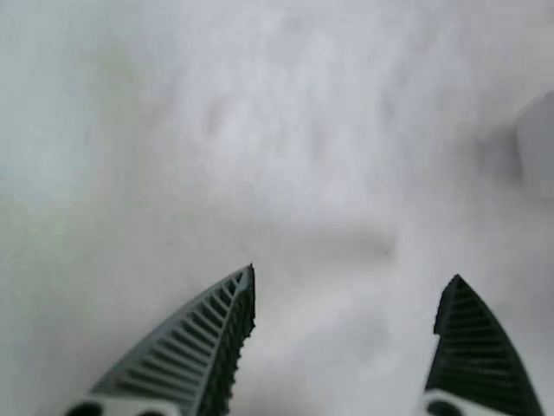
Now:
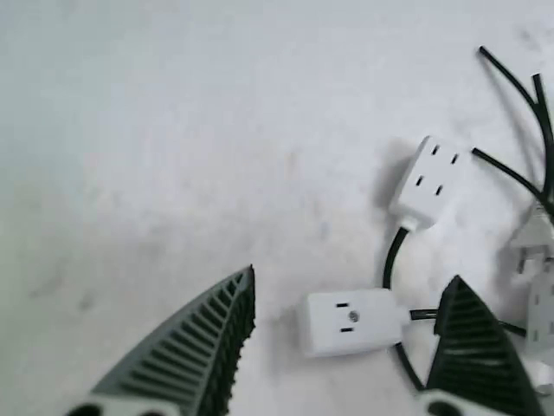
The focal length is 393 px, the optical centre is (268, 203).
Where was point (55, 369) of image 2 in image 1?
[164, 222]
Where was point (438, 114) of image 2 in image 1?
out of view
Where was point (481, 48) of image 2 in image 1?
out of view
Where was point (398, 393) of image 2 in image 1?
out of view
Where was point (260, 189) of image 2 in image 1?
out of view
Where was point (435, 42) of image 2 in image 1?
out of view
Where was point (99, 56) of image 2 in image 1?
out of view
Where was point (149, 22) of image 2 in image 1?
out of view
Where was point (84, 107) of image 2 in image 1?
out of view
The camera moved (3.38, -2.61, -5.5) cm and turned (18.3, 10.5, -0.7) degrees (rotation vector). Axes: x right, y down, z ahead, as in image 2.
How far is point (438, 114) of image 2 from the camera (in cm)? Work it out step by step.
Same point in image 1: out of view, so can't triangulate
Estimated depth ≈ 22.5 cm
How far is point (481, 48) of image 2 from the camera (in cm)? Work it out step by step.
Same point in image 1: out of view, so can't triangulate
Estimated depth ≈ 23.7 cm
